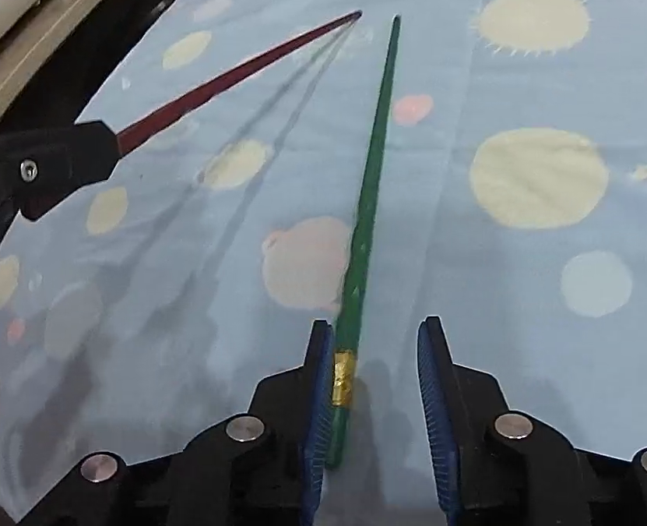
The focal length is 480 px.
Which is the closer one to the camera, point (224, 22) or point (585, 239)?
point (585, 239)

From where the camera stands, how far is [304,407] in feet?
0.292

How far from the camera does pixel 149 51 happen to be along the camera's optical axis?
0.375 metres

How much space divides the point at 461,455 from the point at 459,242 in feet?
0.350

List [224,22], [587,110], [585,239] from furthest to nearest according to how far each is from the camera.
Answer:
[224,22] > [587,110] > [585,239]

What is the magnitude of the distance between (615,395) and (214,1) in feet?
1.385

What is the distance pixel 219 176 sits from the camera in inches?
9.53

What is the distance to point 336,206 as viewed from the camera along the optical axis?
201 mm

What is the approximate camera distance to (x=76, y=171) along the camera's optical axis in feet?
0.412

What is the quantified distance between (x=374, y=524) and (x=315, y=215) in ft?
0.408

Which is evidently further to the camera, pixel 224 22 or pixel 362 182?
pixel 224 22

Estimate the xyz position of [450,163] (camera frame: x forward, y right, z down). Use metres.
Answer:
(0.189, 0.052, -0.040)

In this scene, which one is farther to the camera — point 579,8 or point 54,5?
point 54,5

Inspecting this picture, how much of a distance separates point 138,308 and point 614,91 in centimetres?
23.8

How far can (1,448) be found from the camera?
0.688ft

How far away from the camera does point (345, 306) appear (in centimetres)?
17.5

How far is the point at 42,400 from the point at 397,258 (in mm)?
194

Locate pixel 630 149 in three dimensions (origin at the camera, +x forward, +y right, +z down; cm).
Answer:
(15.8, 11.9, -4.3)

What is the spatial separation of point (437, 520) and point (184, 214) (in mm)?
182

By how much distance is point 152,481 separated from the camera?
0.076 metres

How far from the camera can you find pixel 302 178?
21.8cm

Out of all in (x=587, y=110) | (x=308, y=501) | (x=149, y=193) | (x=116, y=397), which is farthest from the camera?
(x=149, y=193)

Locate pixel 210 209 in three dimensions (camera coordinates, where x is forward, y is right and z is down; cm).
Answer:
(23.2, -5.6, -2.6)
